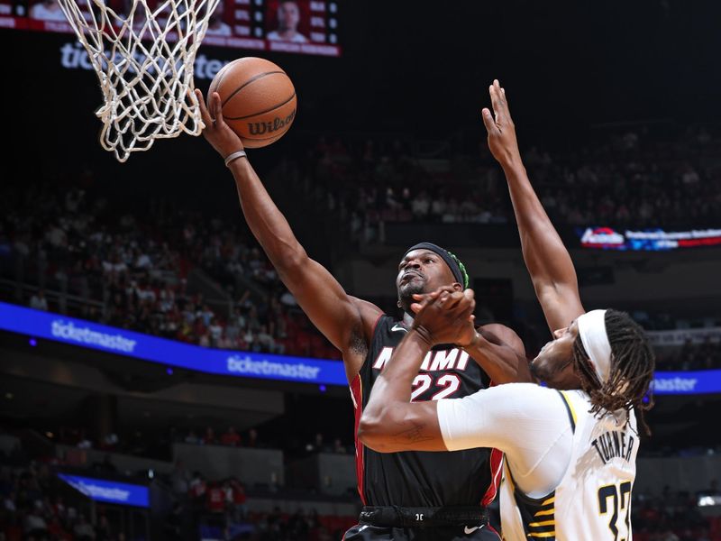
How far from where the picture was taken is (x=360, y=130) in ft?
83.5

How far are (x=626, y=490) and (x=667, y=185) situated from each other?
23020mm

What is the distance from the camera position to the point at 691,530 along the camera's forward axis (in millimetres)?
17266

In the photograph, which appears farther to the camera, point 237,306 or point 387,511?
point 237,306

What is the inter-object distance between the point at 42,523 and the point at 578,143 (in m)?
18.1

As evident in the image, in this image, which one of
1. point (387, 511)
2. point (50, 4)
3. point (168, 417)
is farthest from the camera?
point (168, 417)

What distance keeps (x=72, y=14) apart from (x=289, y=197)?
1948cm

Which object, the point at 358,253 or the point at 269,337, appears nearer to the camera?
the point at 269,337

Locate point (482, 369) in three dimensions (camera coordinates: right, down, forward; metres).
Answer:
(0.43, 0.35, 3.49)

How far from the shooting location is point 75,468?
14.7 metres

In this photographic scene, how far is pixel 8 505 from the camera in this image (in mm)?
12227

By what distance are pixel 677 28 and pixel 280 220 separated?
77.0 feet

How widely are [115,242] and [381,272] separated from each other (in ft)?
21.2

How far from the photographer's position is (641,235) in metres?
22.7

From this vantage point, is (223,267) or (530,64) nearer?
(223,267)

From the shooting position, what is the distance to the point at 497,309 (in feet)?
72.1

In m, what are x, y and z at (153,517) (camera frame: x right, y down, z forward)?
(-3.16, 3.76, 15.10)

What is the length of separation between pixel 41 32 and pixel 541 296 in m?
18.4

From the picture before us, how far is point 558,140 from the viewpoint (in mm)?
25984

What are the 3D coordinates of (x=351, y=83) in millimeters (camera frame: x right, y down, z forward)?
(-215, -4703, 24891)

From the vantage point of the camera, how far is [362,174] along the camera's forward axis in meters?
23.4

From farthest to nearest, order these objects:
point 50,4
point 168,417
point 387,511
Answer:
1. point 168,417
2. point 50,4
3. point 387,511

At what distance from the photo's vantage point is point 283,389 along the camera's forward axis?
18.4m
